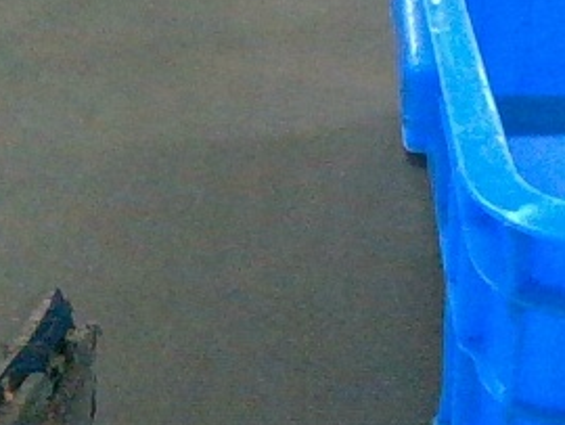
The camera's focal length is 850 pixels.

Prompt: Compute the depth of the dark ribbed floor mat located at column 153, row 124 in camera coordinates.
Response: 55.8 cm.

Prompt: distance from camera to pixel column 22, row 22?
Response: 70.1 cm.

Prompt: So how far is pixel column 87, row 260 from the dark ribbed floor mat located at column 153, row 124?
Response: 13.4 cm.

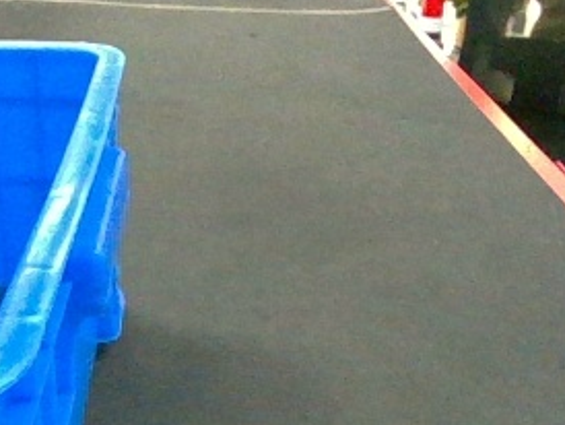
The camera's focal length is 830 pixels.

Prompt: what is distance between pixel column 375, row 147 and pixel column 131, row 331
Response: 44.8 cm.

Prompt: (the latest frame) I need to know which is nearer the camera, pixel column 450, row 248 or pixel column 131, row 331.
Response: Pixel column 131, row 331.

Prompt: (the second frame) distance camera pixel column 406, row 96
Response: 106.6 cm.

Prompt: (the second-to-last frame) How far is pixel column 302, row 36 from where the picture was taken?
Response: 65.0 cm.

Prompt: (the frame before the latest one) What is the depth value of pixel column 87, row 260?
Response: 45.3 cm.

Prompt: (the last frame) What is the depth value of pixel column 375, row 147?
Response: 89.6 cm.

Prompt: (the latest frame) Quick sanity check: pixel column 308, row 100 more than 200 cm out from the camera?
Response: No.

